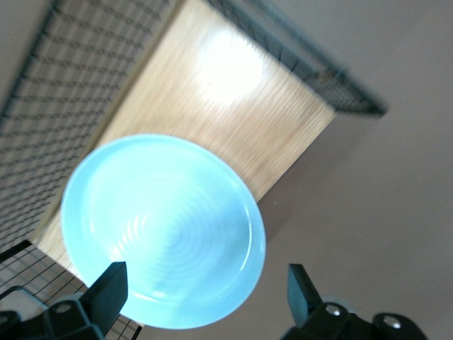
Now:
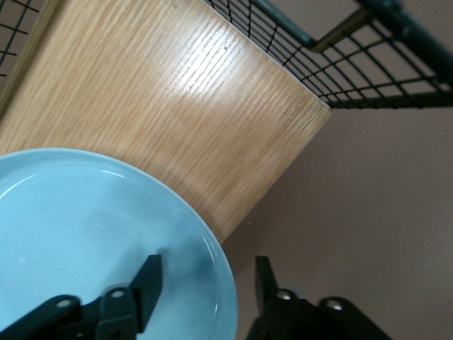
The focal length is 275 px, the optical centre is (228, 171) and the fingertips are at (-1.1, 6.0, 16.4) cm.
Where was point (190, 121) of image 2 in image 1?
[237, 118]
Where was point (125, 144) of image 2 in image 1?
[193, 133]
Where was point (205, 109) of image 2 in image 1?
[248, 110]
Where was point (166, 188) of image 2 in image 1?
[221, 163]
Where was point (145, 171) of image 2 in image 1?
[206, 151]
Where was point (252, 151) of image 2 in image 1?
[278, 140]
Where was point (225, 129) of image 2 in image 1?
[261, 124]
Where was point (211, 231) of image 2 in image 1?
[249, 192]
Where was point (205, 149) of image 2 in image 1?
[246, 138]
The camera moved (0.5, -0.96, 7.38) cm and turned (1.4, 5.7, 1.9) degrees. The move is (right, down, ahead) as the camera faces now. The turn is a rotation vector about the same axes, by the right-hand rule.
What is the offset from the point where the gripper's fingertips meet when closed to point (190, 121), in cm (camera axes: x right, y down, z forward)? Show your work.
Match in image 1: (237, 118)
Lens distortion: small
Without the rotation = (237, 118) rotated by (-1.4, -5.7, -1.9) degrees = (208, 125)
Disparity in x = 208 − 190 = 18 px
Pixels from centre = 208 − 228 = -20 px
Depth = (focal length × move right − pixels from centre × move ahead) / disparity = (275 × 0.5 − (-20) × 7.38) / 18 = (137.5 − (-147.6)) / 18 = 285.1 / 18 = 15.8 cm
Right of the camera = (x − centre x) × depth / focal length = (190 − 228) × 15.8 / 275 = -2.2 cm
Down from the camera = (y − centre y) × depth / focal length = (121 − 171) × 15.8 / 275 = -2.9 cm
Offset = (right, down, depth) − fingertips = (-2.2, -2.9, 15.8) − (-1.1, 6.0, 16.4) = (-1.1, -8.9, -0.6) cm
Between the fingers? no
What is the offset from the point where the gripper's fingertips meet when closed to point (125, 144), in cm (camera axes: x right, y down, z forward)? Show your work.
Match in image 1: (193, 133)
Lens distortion: small
Without the rotation = (193, 133) rotated by (-1.4, -5.7, -1.9) degrees = (164, 141)
Disparity in x = 164 − 125 = 39 px
Pixels from centre = 164 − 228 = -64 px
Depth = (focal length × move right − pixels from centre × move ahead) / disparity = (275 × 0.5 − (-64) × 7.38) / 39 = (137.5 − (-472.32)) / 39 = 609.82 / 39 = 15.6 cm
Right of the camera = (x − centre x) × depth / focal length = (125 − 228) × 15.6 / 275 = -5.8 cm
Down from the camera = (y − centre y) × depth / focal length = (144 − 171) × 15.6 / 275 = -1.5 cm
Offset = (right, down, depth) − fingertips = (-5.8, -1.5, 15.6) − (-1.1, 6.0, 16.4) = (-4.7, -7.5, -0.8) cm
Between the fingers? no
